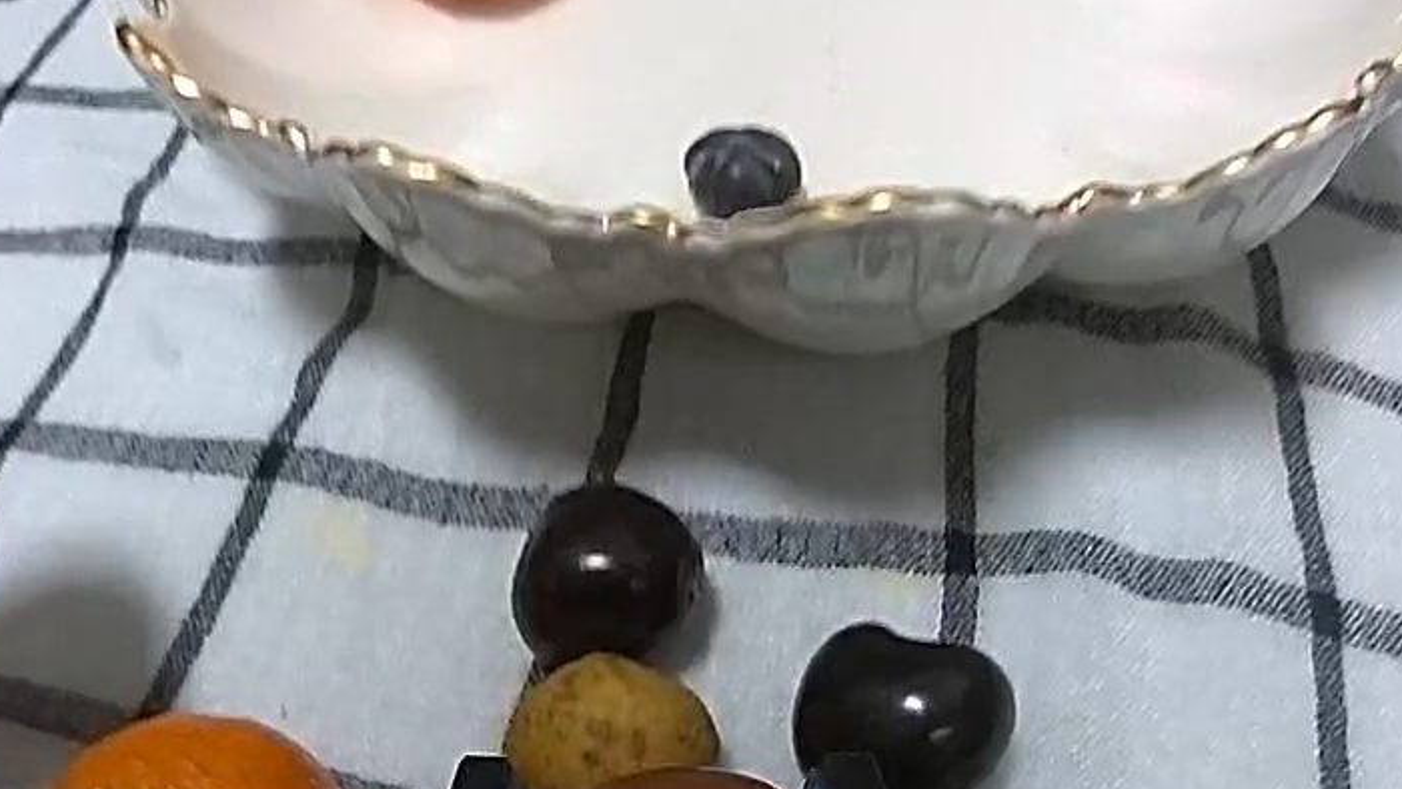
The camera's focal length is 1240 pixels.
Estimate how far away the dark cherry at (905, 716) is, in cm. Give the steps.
True span ≈ 2.7 cm
Edges: (810, 664), (992, 765)
Apparent span = √((992 - 810)² + (765 - 664)²) = 208 px
Depth = focal length × true span / apparent span = 1240 × 2.7 / 208 = 16.1 cm
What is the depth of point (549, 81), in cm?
25.7
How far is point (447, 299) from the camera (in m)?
0.231
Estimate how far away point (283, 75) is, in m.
0.236
